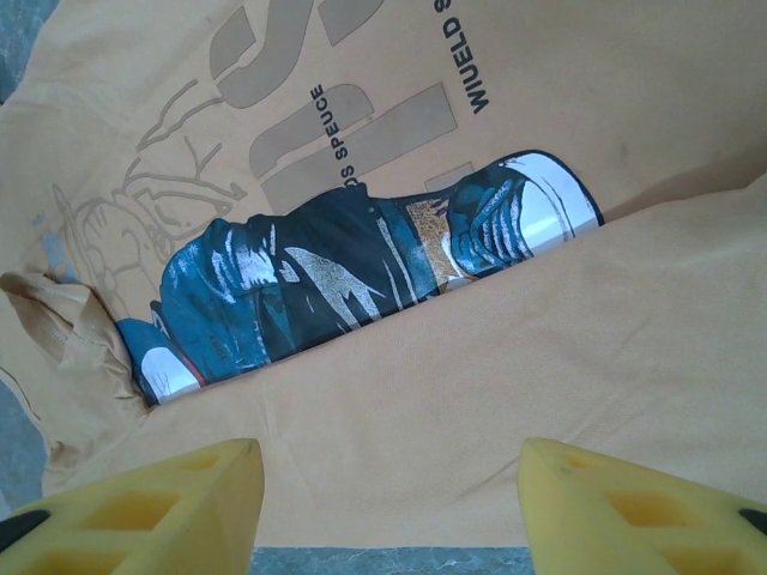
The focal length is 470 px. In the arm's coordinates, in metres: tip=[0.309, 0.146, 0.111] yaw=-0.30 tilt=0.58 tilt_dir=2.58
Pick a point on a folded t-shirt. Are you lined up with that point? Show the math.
Folded t-shirt: at (479, 395)
Spot straight below the gripper: (531, 311)
Offset right in the picture ≈ -0.017 m
Offset up in the picture ≈ -0.041 m
Picture right, in the arm's axes = (cos(yaw), sin(yaw)) = (cos(-0.30), sin(-0.30)) = (0.955, -0.296)
Picture up, in the arm's axes = (-sin(yaw), cos(yaw)) = (0.296, 0.955)
Move = offset right * picture right + offset up * picture up = -0.017 * (0.955, -0.296) + (-0.041) * (0.296, 0.955) = (-0.028, -0.034) m
New position = tip + move = (0.309, 0.146) + (-0.028, -0.034) = (0.281, 0.112) m
Distance to move = sqrt((-0.028)^2 + (-0.034)^2) = 0.044 m
Lined up (within 0.02 m)? 0.044 >= 0.02, so no
